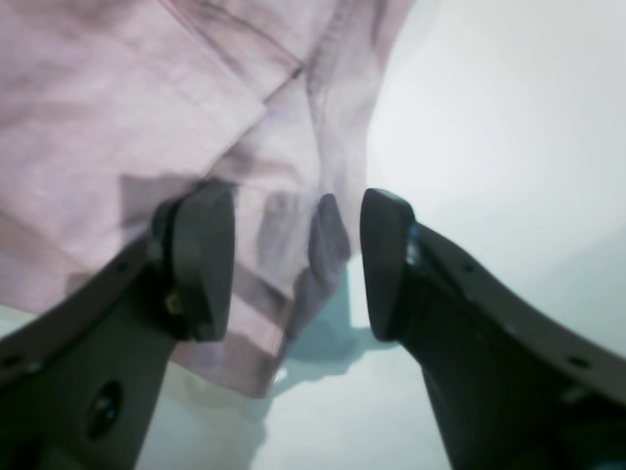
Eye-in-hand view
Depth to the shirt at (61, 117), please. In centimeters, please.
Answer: 11
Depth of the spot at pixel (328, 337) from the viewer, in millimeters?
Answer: 180
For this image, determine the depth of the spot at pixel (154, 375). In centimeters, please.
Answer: 8
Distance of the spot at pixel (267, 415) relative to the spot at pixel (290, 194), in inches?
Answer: 5
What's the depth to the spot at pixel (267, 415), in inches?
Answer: 7
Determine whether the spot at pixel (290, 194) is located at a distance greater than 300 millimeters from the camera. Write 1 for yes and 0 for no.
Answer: 0
